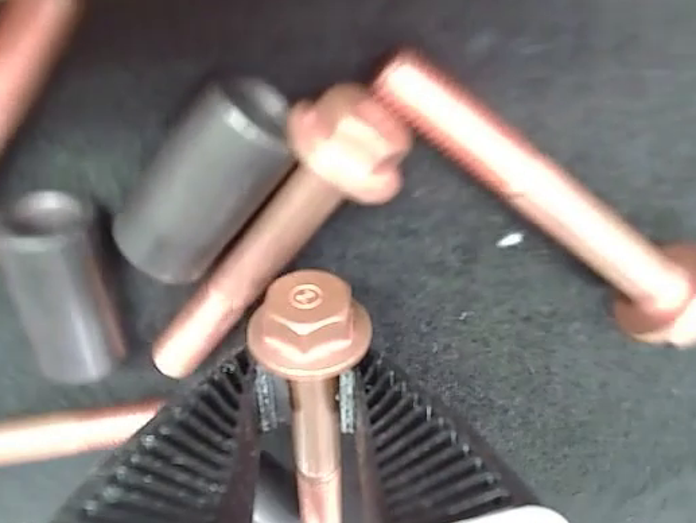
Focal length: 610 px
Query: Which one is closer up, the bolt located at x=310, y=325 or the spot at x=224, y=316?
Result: The bolt located at x=310, y=325.
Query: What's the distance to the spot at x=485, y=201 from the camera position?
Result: Around 13.4 cm.
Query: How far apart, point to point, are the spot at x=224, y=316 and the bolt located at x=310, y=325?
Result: Around 3.8 cm.
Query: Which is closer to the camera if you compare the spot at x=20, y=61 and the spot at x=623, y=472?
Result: The spot at x=20, y=61.
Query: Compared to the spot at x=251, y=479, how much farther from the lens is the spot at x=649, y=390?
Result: Around 5.2 cm.
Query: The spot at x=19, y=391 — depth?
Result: Around 16.8 cm.
